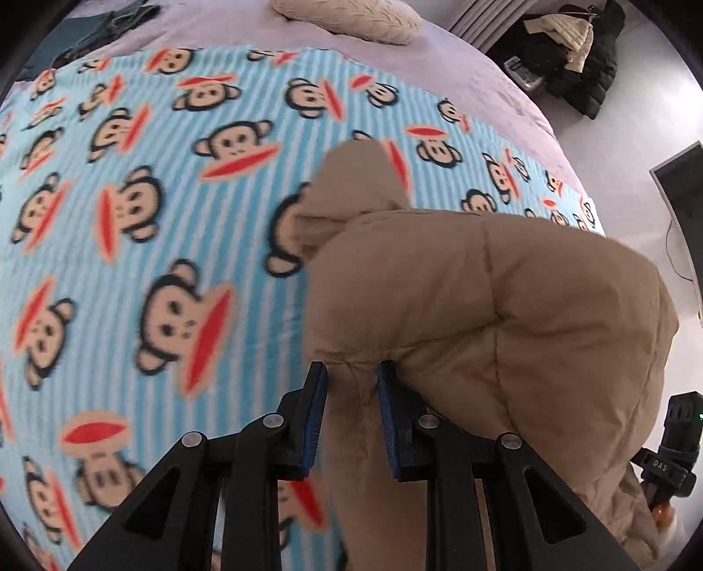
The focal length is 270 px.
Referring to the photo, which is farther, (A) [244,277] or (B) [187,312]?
(A) [244,277]

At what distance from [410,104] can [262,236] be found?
29.4 centimetres

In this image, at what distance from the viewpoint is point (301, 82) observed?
0.769 ft

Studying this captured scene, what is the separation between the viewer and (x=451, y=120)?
12.90 inches

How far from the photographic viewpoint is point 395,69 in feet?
1.093

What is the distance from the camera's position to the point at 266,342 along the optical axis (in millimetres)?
167

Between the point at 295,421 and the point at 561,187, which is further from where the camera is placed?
the point at 561,187

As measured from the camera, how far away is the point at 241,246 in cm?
17.9

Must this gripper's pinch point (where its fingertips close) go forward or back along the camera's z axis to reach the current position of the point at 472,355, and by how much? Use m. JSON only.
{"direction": "back", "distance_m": 0.021}

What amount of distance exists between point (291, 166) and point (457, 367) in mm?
198

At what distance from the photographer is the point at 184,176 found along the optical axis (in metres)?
0.177

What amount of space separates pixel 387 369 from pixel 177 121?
288mm

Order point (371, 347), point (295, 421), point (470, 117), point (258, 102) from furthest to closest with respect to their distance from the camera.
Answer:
point (470, 117), point (258, 102), point (371, 347), point (295, 421)

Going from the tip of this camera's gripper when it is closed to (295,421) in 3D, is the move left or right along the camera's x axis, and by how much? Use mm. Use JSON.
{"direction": "left", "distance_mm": 18}

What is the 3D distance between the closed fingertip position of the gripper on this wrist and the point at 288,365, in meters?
0.056

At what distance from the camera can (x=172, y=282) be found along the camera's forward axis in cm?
15.4

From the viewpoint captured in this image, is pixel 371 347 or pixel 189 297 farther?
pixel 189 297

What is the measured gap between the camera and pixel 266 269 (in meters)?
0.180

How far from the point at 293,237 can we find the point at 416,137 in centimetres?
21.4

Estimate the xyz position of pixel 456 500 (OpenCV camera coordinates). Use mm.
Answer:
(23, 45, 46)

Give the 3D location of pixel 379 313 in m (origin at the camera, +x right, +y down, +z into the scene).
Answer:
(0.011, 0.006, 0.122)

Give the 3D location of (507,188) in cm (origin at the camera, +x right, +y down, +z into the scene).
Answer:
(22.7, -16.5, 33.0)

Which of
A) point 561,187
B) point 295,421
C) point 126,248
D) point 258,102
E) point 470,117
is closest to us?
point 295,421

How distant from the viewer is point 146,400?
0.127 meters

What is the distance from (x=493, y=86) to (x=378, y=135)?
0.659 metres

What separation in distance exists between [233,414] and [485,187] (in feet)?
1.218

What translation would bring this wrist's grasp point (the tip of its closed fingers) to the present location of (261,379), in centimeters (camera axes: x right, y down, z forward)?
(-5.8, 1.5, 2.9)
